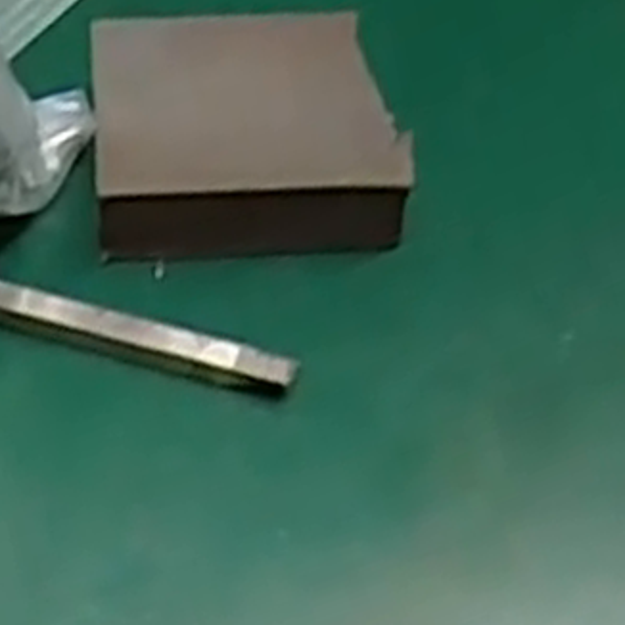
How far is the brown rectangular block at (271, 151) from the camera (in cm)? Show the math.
Endpoints: (95, 135), (411, 135)
True span ≈ 8.6 cm
Span in the image = 411 − 95 = 316 px
Focal length ≈ 1530 px
Distance = focal length × true span ÷ span in the image = 1530 × 8.6 ÷ 316 = 41.6 cm
